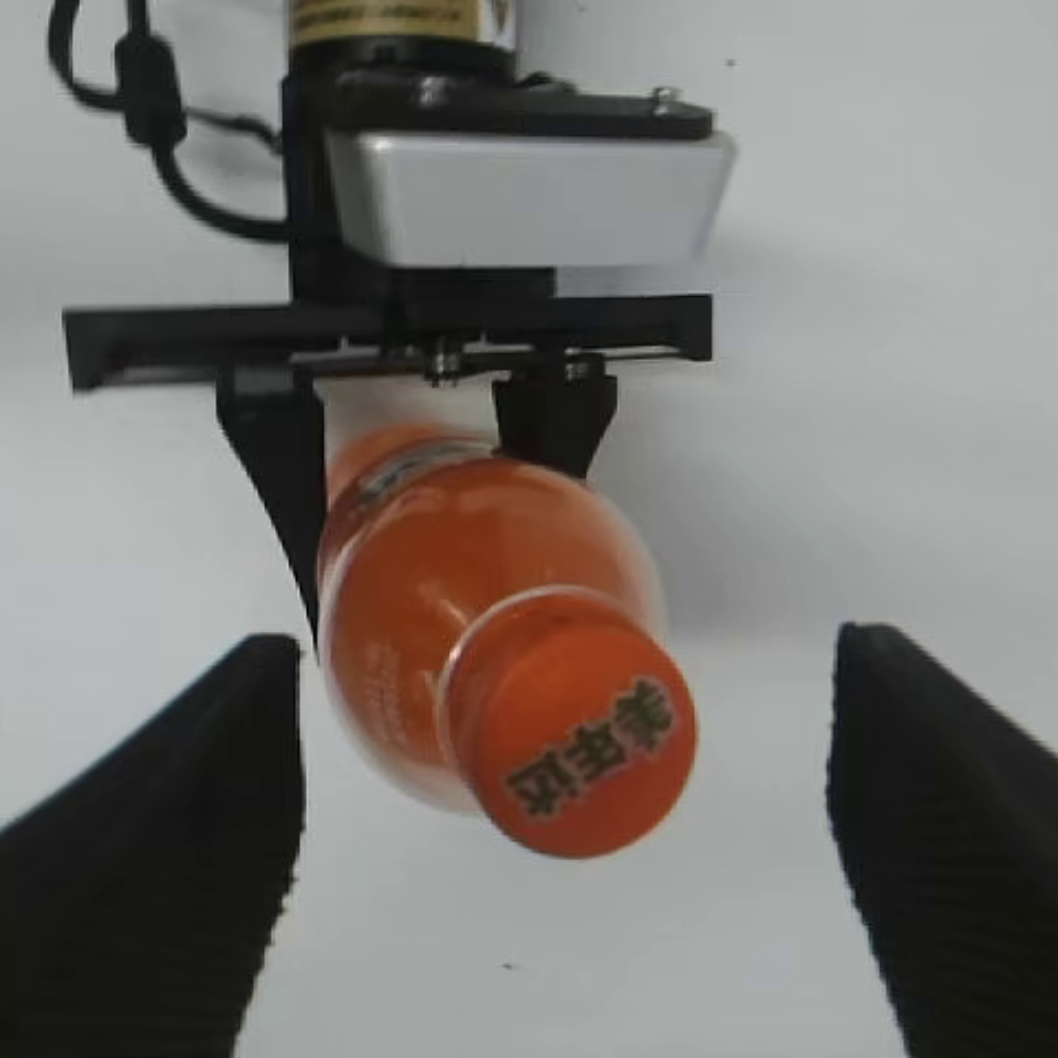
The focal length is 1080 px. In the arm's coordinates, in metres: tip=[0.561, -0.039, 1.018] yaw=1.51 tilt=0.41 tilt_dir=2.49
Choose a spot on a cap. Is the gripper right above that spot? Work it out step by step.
Cap: at (576, 748)
Where the gripper would land: (564, 700)
Error right in the picture ~ 0.001 m
Error up in the picture ~ -0.006 m
Picture right, in the arm's axes = (cos(yaw), sin(yaw)) = (cos(1.51), sin(1.51)) = (0.061, 0.998)
Picture up, in the arm's axes = (-sin(yaw), cos(yaw)) = (-0.998, 0.061)
Move = error right * picture right + error up * picture up = 0.001 * (0.061, 0.998) + (-0.006) * (-0.998, 0.061) = (0.006, 0.001) m
New position = tip + move = (0.561, -0.039) + (0.006, 0.001) = (0.567, -0.038) m
Distance to move = sqrt(0.006**2 + 0.001**2) = 0.006 m
Lined up (within 0.02 m)? 0.006 < 0.02, so yes
